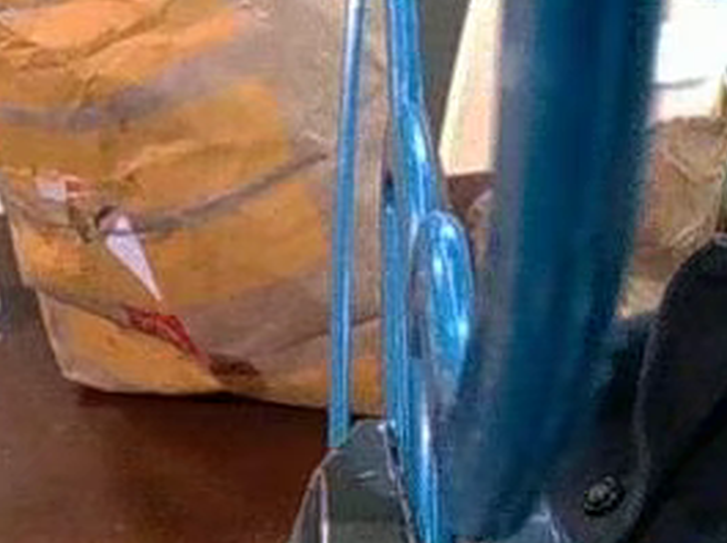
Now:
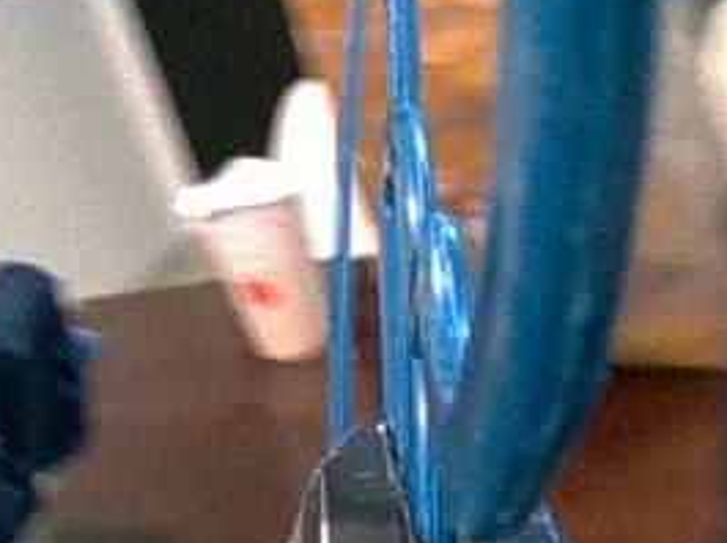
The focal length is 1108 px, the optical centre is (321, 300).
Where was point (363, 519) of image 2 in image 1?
on the gripper
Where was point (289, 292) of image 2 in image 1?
out of view
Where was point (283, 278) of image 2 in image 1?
out of view
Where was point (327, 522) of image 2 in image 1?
on the gripper
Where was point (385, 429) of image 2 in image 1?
on the gripper
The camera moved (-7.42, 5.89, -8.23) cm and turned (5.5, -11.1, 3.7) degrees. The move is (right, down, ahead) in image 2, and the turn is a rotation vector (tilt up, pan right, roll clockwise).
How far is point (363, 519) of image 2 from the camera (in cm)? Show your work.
Match in image 1: it moves with the camera, so can't triangulate
Depth ≈ 8.4 cm
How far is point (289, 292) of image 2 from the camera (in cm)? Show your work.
Match in image 1: out of view, so can't triangulate
Depth ≈ 75.6 cm
